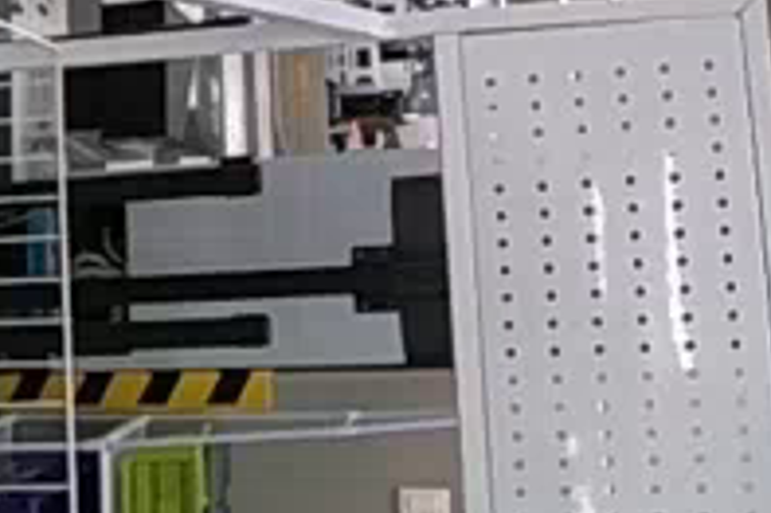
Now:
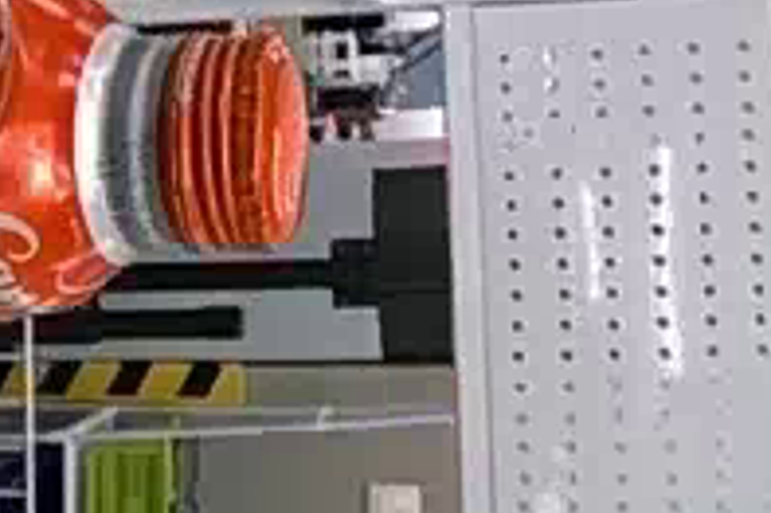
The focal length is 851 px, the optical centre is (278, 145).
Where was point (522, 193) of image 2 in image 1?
[511, 205]
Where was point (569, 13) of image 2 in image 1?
[549, 40]
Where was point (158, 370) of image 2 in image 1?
[188, 378]
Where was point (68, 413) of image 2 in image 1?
[103, 422]
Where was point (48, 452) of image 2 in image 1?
[86, 460]
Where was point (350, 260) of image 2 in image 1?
[370, 266]
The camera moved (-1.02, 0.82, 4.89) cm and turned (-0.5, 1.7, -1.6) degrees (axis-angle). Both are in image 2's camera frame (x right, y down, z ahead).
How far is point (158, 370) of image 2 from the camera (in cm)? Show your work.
Same point in image 1: (188, 378)
Lens distortion: small
With the camera's turn undone = (188, 378) rotated by (0.5, -1.7, 1.6) degrees = (156, 368)
Shift in x = 156 − 158 = -2 px, too small to triangulate
Estimated depth ≈ 213.3 cm
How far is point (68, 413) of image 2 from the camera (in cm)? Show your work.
Same point in image 1: (103, 422)
Lens distortion: small
With the camera's turn undone = (103, 422) rotated by (0.5, -1.7, 1.6) degrees = (69, 410)
Shift in y = 410 − 413 = -3 px, too small to triangulate
Estimated depth ≈ 201.8 cm
